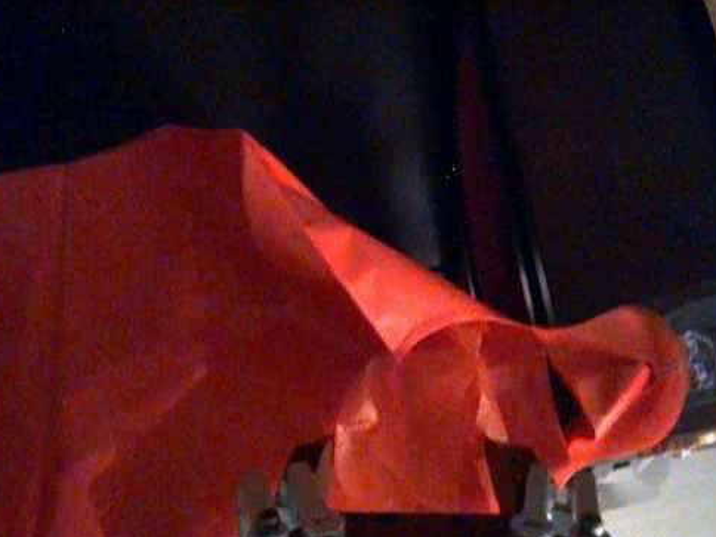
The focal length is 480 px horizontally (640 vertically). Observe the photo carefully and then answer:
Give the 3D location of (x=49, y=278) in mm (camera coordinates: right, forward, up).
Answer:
(-176, 287, -5)

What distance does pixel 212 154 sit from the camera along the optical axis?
28.3 cm

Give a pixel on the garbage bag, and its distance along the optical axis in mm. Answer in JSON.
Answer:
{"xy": [204, 355], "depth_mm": 261}

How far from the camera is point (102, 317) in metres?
0.273

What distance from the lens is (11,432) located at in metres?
0.255

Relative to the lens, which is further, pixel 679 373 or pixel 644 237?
pixel 644 237

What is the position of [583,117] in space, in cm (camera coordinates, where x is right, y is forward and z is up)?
(14.7, 30.7, 7.3)

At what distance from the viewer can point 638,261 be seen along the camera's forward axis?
0.278 m

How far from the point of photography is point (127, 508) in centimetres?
23.1

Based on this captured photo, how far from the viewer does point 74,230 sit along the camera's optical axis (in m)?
0.297

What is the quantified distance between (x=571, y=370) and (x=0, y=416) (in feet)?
0.988

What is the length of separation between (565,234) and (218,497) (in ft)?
0.737

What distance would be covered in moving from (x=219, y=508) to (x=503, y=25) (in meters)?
0.286

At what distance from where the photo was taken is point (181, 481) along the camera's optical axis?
0.759ft

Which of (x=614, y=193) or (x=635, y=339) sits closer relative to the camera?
(x=635, y=339)

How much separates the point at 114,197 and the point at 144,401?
0.107m

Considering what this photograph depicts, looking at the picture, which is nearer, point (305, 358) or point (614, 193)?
point (305, 358)

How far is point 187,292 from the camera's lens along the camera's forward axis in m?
0.276
